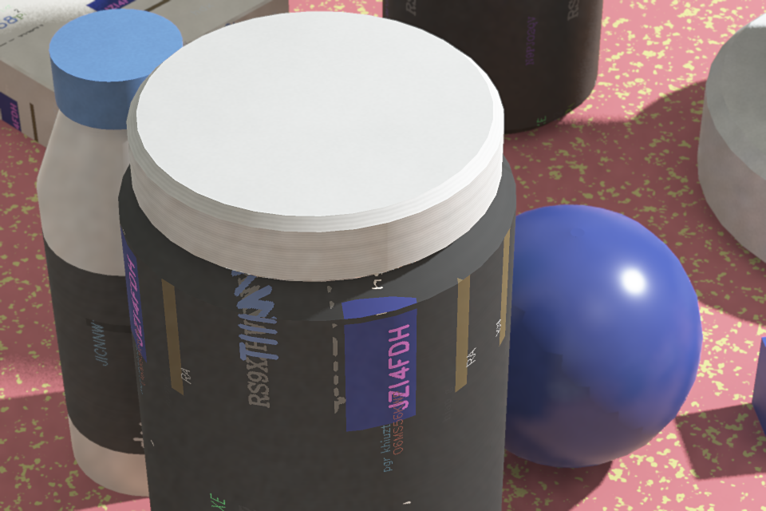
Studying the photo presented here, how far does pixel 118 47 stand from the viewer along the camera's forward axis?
456mm

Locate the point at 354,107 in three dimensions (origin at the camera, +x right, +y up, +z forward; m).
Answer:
(-0.005, 0.028, 0.383)

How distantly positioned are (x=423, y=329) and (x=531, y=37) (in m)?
0.253

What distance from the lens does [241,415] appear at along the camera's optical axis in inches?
15.11

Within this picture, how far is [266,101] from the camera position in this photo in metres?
0.384

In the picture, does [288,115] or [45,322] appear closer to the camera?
[288,115]

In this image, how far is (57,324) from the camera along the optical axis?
0.497 meters

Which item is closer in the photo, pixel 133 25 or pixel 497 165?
pixel 497 165

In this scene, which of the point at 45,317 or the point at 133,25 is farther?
the point at 45,317

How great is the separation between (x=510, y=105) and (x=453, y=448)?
242 millimetres

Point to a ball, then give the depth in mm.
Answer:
[595, 337], 481 mm

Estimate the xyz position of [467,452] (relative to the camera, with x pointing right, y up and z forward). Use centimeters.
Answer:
(1.7, -3.9, 40.5)

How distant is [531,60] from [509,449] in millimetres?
155

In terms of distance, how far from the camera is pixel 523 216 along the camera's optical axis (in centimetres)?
50.7

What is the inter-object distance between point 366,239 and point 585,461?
0.161 metres

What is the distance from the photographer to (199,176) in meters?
0.366

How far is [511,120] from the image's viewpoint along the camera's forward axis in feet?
2.065

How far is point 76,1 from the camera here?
2.142 feet
